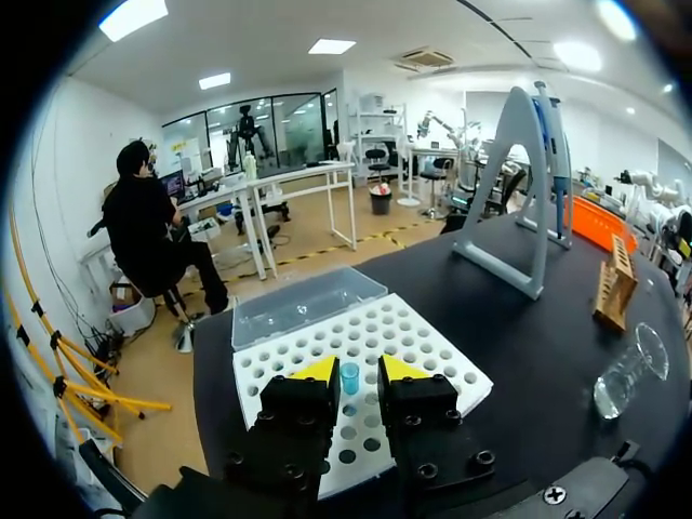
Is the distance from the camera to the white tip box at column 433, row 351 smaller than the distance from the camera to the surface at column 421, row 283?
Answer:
Yes.
